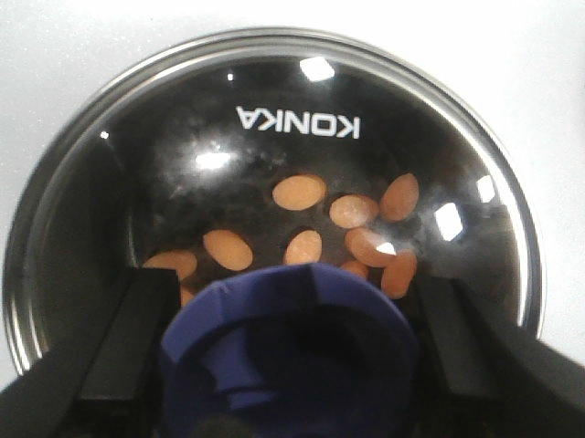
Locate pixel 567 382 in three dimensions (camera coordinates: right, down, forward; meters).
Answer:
(0.047, 0.032, 0.078)

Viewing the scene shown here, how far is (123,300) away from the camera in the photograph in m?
0.101

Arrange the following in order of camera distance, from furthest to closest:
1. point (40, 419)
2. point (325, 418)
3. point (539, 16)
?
1. point (539, 16)
2. point (325, 418)
3. point (40, 419)

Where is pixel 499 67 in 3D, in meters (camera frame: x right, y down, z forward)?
(0.103, -0.066, 0.225)

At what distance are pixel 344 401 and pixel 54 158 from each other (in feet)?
0.553

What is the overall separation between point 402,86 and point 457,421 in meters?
0.151

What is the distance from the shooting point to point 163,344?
96 mm

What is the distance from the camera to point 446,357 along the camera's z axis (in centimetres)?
9.2

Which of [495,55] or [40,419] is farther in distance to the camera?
[495,55]

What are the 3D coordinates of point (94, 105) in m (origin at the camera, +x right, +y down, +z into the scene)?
(-0.091, -0.043, 0.206)

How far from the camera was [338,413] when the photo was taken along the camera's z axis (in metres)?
0.100

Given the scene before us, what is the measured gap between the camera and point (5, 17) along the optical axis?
214mm

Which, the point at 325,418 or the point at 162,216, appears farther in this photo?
the point at 162,216

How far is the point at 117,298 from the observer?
10.0 centimetres

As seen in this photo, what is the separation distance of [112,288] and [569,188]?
0.754 ft

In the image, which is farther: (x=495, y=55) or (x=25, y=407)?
(x=495, y=55)

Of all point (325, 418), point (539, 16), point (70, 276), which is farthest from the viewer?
point (539, 16)

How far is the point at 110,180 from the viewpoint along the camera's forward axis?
20.8cm

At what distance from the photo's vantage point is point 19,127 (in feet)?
0.728

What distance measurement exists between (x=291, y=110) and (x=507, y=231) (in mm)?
116

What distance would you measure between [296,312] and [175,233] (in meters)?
0.136

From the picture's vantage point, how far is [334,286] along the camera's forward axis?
10.0cm

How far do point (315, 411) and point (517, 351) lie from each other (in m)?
0.044
